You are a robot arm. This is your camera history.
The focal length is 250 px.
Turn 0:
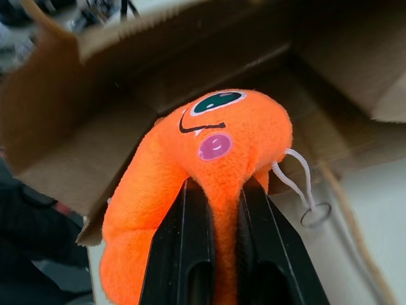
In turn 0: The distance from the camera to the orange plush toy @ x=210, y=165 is 78 millimeters.
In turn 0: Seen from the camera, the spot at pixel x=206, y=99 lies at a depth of 108 millimeters.
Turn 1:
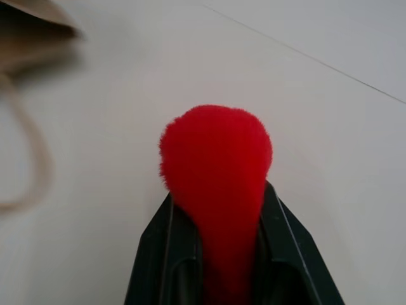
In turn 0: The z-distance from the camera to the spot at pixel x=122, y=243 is 92 millimeters.
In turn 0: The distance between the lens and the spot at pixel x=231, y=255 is 69 millimeters.
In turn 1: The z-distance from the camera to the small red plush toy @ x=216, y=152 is 63 millimeters.
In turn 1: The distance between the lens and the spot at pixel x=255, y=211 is 63 millimeters.
